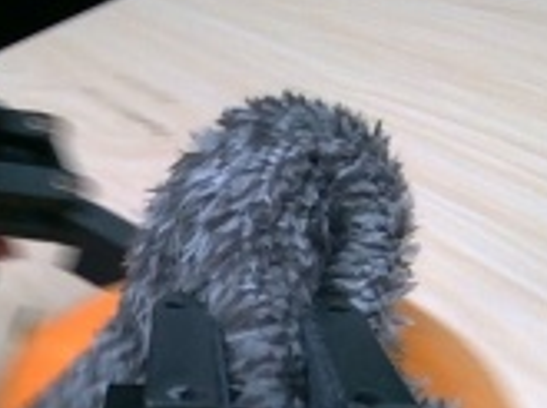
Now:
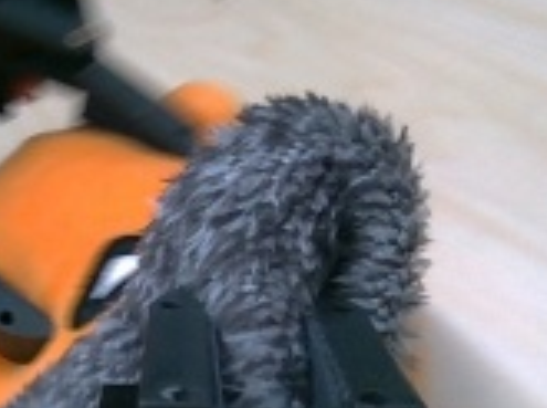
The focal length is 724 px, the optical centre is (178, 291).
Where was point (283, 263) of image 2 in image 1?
moved
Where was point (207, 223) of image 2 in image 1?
moved
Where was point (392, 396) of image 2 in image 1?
on the gripper
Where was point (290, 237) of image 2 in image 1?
moved
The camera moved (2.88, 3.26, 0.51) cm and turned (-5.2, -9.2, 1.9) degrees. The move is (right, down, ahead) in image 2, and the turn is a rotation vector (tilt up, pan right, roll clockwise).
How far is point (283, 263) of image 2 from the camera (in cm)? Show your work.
Same point in image 1: it moved, so can't triangulate
Depth ~ 9.8 cm
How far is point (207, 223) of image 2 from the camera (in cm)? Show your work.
Same point in image 1: it moved, so can't triangulate
Depth ~ 10.6 cm
